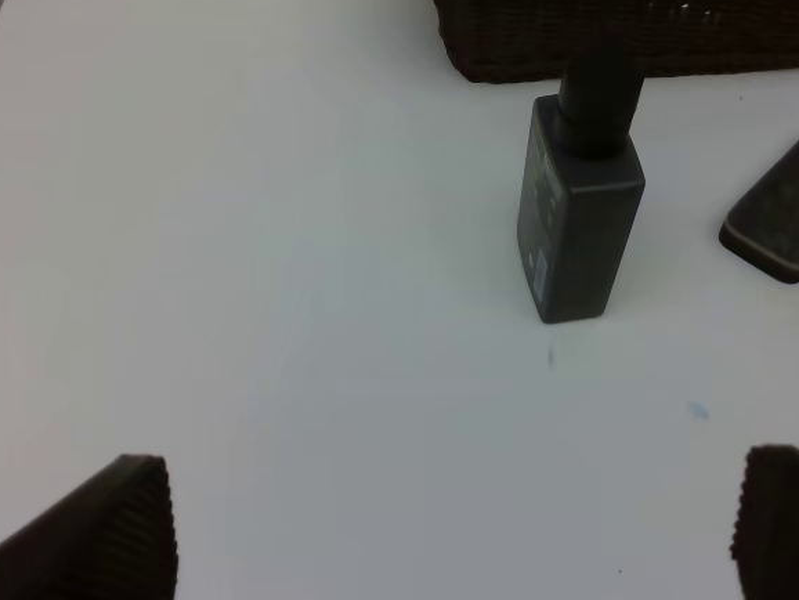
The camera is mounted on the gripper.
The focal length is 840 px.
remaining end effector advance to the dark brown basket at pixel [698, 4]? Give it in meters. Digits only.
0.384
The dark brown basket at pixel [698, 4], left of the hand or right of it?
right
